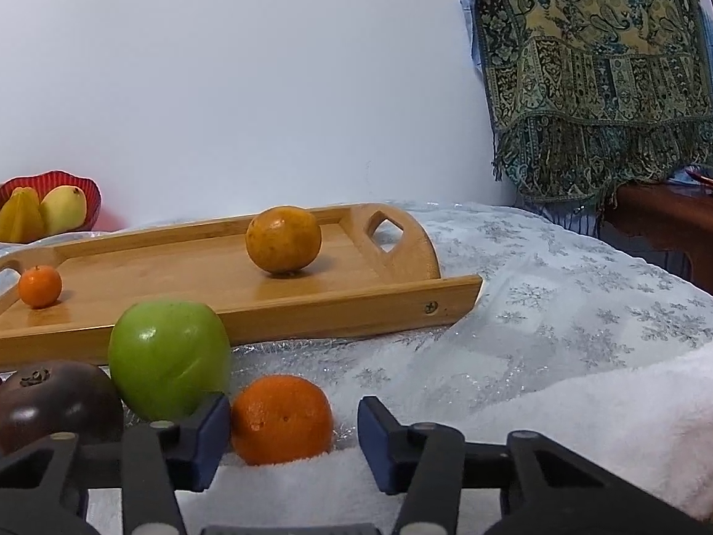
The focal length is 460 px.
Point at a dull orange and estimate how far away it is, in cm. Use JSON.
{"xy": [283, 240], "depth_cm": 30.6}
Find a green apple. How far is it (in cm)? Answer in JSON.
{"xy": [171, 359], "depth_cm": 18.3}
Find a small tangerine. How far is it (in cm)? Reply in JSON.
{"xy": [40, 286], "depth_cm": 31.4}
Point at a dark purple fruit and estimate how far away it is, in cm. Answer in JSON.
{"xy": [54, 408], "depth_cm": 15.5}
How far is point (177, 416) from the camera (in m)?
0.186
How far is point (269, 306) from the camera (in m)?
0.236
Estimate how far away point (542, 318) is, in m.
0.250
